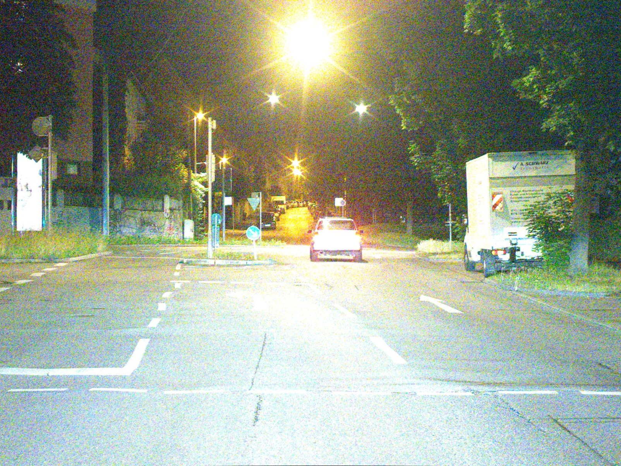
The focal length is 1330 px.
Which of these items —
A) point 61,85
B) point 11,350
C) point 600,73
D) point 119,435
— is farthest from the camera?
point 61,85

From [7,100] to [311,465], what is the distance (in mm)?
42050

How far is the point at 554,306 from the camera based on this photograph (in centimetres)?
2324

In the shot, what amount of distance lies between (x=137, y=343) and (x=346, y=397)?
4.86m

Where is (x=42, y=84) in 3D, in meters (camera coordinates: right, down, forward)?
(-9.90, -5.44, 49.16)

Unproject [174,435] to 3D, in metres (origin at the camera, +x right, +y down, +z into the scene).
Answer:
(-0.96, 1.42, 9.44)

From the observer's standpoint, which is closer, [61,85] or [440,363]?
[440,363]

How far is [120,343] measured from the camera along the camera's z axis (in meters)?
15.7

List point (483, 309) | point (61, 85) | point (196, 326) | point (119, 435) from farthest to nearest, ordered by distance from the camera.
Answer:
point (61, 85) → point (483, 309) → point (196, 326) → point (119, 435)

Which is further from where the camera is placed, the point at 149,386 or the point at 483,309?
the point at 483,309

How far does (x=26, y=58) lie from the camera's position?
4966cm

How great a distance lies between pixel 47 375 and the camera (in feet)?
41.4

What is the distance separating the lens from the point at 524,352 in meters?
15.5

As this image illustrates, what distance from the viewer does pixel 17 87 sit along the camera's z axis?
48.8 m

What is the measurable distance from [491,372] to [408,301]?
10.7m

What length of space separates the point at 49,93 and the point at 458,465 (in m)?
43.0

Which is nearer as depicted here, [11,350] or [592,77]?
[11,350]

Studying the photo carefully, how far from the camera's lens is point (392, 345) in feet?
52.1

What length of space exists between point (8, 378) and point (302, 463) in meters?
5.18

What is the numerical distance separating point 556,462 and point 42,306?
1428 centimetres

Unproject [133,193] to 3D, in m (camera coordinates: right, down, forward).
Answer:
(-9.36, -2.07, 70.46)

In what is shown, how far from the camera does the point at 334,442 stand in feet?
29.9

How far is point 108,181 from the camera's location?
3145 inches
